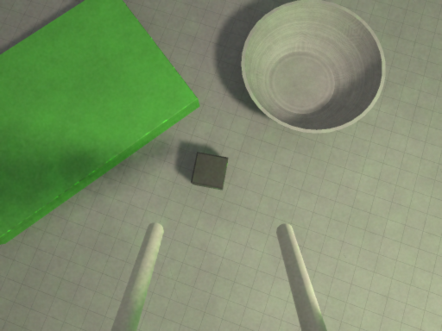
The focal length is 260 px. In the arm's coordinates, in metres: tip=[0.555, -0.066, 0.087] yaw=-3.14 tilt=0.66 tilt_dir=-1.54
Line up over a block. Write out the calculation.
Block: pixel (209, 170)
Spot straight below the gripper: (222, 216)
Gap right in the picture ~ -0.012 m
Gap up in the picture ~ 0.041 m
Picture right, in the arm's axes = (cos(yaw), sin(yaw)) = (cos(-3.14), sin(-3.14)) = (-1.000, -0.002)
Picture up, in the arm's axes = (-sin(yaw), cos(yaw)) = (0.002, -1.000)
Move = gap right * picture right + gap up * picture up = -0.012 * (-1.000, -0.002) + 0.041 * (0.002, -1.000) = (0.012, -0.041) m
Target = tip + move = (0.555, -0.066) + (0.012, -0.041) = (0.567, -0.107) m
Distance to move = sqrt(0.012**2 + (-0.041)**2) = 0.043 m
Lined up before moving (within 0.02 m)? 0.043 >= 0.02, so no
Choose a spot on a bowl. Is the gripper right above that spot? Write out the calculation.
Bowl: pixel (313, 66)
Spot straight below the gripper: (222, 216)
Gap right in the picture ~ 0.094 m
Gap up in the picture ~ 0.155 m
Picture right, in the arm's axes = (cos(yaw), sin(yaw)) = (cos(-3.14), sin(-3.14)) = (-1.000, -0.002)
Picture up, in the arm's axes = (-sin(yaw), cos(yaw)) = (0.002, -1.000)
Move = gap right * picture right + gap up * picture up = 0.094 * (-1.000, -0.002) + 0.155 * (0.002, -1.000) = (-0.094, -0.155) m
Target = tip + move = (0.555, -0.066) + (-0.094, -0.155) = (0.461, -0.221) m
Distance to move = sqrt((-0.094)**2 + (-0.155)**2) = 0.181 m
Lined up (within 0.02 m)? 0.181 >= 0.02, so no
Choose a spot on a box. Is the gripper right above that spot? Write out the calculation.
Box: pixel (80, 107)
Spot straight below the gripper: (222, 216)
Gap right in the picture ~ -0.138 m
Gap up in the picture ~ 0.103 m
Picture right, in the arm's axes = (cos(yaw), sin(yaw)) = (cos(-3.14), sin(-3.14)) = (-1.000, -0.002)
Picture up, in the arm's axes = (-sin(yaw), cos(yaw)) = (0.002, -1.000)
Move = gap right * picture right + gap up * picture up = -0.138 * (-1.000, -0.002) + 0.103 * (0.002, -1.000) = (0.138, -0.103) m
Target = tip + move = (0.555, -0.066) + (0.138, -0.103) = (0.693, -0.169) m
Distance to move = sqrt(0.138**2 + (-0.103)**2) = 0.172 m
Lined up (within 0.02 m)? 0.172 >= 0.02, so no
